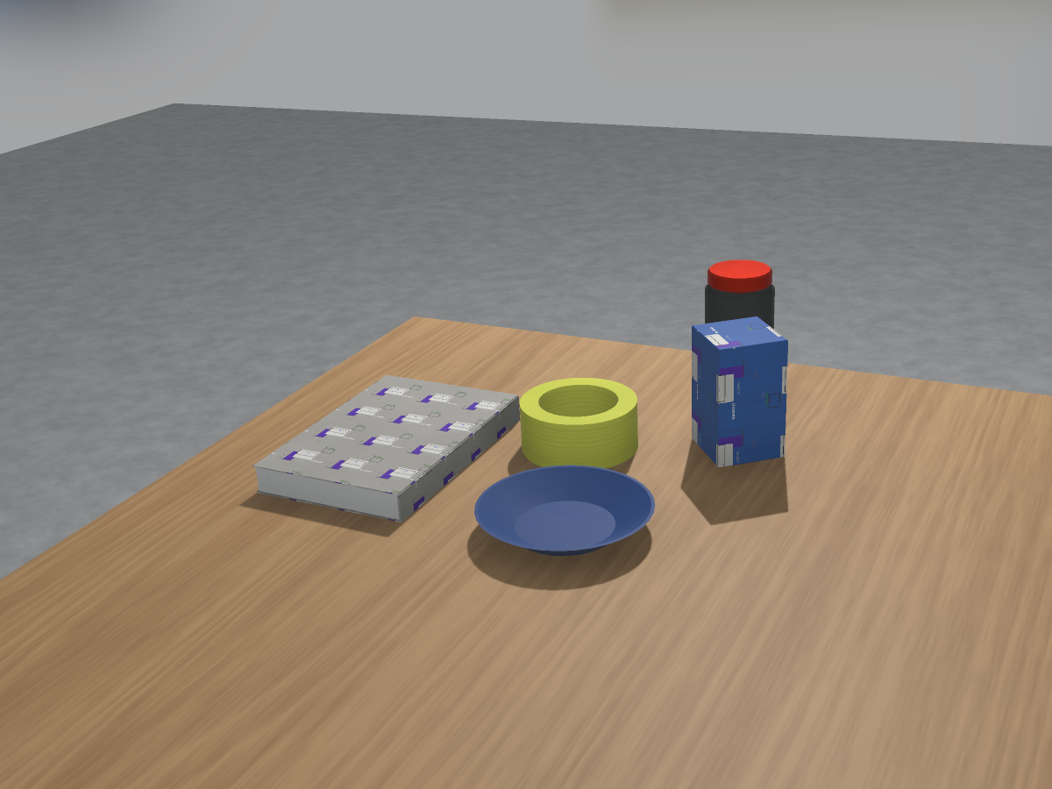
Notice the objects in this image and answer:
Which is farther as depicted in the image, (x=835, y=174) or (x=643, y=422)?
(x=835, y=174)

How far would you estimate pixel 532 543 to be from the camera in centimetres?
108.5

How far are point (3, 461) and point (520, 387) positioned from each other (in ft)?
6.602

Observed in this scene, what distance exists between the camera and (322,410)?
1372mm

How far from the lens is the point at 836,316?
3605 mm

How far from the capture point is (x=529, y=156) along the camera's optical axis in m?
5.575

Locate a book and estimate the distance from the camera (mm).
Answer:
[388, 447], 1215 mm

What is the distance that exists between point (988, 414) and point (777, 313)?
2400mm

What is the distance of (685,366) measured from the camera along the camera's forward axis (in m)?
1.431

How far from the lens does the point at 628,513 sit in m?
1.112

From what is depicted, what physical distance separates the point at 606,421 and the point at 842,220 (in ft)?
11.376

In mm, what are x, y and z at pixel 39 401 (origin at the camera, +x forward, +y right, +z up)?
(3335, -1238, -19)

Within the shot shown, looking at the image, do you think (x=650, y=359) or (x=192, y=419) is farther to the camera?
(x=192, y=419)

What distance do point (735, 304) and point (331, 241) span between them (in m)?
3.418

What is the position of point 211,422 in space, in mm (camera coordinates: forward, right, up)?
(3157, -756, -69)

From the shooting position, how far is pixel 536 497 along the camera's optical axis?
115.1cm

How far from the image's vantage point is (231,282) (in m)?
4.168

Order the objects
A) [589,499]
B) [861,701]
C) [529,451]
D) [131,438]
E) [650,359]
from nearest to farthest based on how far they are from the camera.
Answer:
[861,701] < [589,499] < [529,451] < [650,359] < [131,438]
